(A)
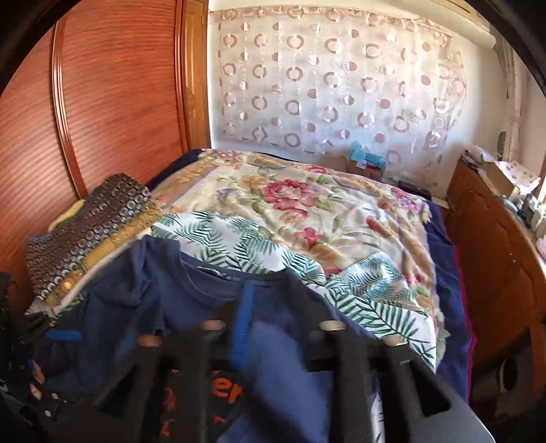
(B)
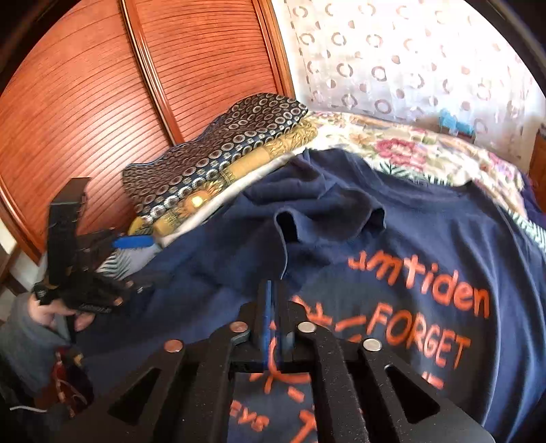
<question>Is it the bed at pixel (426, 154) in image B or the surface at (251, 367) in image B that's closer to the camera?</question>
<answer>The surface at (251, 367) in image B</answer>
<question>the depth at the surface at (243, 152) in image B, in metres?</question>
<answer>About 0.30 meters</answer>
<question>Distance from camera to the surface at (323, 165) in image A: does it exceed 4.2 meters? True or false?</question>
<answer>False</answer>
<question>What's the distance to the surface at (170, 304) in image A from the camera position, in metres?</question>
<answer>About 0.27 meters</answer>
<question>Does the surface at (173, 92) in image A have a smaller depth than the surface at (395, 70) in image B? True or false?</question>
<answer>True</answer>
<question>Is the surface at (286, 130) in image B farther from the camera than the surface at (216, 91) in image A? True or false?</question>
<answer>False</answer>
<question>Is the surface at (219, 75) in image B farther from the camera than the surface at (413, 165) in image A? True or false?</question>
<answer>False</answer>
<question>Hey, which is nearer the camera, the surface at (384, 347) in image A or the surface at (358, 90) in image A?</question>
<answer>The surface at (384, 347) in image A</answer>
